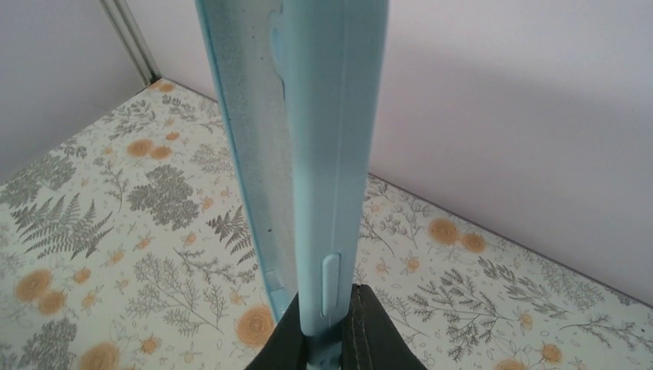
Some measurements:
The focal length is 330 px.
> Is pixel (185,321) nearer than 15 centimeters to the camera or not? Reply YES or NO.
NO
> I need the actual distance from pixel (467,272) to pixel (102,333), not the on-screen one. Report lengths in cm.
43.7 centimeters
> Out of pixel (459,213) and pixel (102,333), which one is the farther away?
pixel (459,213)
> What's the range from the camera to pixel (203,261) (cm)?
42.4 centimeters
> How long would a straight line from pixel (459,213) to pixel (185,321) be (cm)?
38.1 centimeters
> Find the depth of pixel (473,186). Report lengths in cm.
41.7 centimeters
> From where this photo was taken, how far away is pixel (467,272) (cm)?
41.1 centimeters
